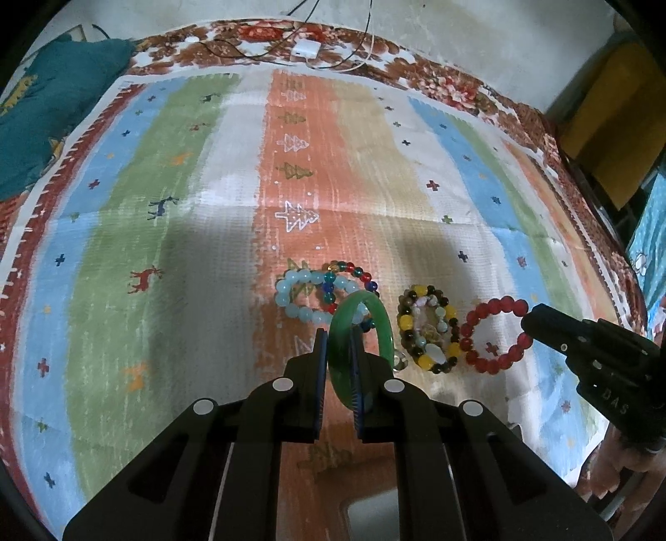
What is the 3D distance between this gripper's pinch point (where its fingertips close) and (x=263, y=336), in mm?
78

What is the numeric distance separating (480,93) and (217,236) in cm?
100.9

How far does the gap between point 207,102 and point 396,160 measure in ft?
1.053

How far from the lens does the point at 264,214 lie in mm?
236

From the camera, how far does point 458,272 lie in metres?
0.268

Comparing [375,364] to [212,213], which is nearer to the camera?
[375,364]

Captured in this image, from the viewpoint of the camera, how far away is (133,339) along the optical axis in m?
0.149

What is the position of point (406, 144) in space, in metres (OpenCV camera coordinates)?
(0.115, -0.217, 0.375)

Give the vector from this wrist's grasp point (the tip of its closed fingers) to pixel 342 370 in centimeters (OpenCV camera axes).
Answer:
(0.3, 1.1, -1.5)

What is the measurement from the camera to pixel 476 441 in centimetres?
5.0

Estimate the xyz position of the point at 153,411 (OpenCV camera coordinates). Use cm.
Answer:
(-13.3, 9.9, 13.0)

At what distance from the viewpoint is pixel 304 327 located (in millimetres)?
197

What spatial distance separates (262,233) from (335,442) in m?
0.188

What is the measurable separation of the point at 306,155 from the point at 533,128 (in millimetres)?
1049

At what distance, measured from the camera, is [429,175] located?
345mm

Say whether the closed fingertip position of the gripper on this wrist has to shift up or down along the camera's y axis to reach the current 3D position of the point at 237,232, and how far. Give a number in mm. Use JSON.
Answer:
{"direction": "up", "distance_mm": 74}

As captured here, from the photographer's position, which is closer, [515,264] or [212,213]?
[212,213]

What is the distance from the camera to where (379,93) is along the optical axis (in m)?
0.462

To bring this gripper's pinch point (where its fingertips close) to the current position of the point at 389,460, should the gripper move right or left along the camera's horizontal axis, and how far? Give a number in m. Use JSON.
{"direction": "right", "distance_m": 0.041}

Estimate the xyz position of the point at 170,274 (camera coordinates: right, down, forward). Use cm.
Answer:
(-14.1, -0.1, 18.3)

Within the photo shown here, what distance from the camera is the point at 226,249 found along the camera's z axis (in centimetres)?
20.8

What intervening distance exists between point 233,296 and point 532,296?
0.382m

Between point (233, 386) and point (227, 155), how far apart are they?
25.2 centimetres

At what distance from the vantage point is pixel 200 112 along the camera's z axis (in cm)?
29.2

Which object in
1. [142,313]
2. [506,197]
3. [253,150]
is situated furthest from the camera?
[506,197]

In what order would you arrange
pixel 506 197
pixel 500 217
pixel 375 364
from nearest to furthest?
pixel 375 364 → pixel 500 217 → pixel 506 197

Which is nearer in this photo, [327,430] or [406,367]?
[327,430]
